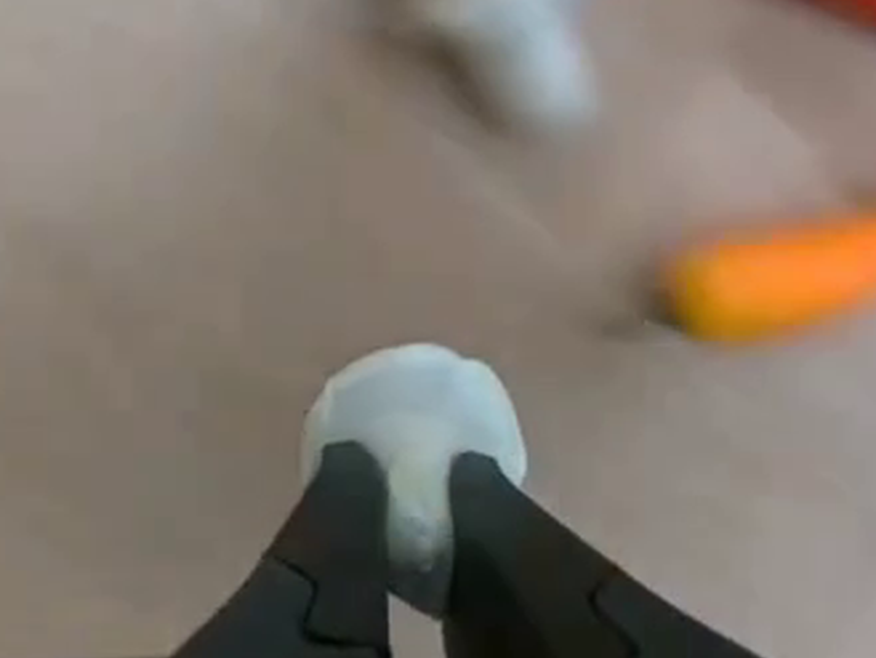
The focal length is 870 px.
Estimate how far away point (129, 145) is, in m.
0.119
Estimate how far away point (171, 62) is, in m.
0.116
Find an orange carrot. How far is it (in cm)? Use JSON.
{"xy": [757, 286], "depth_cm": 11.7}
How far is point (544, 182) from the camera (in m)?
0.123
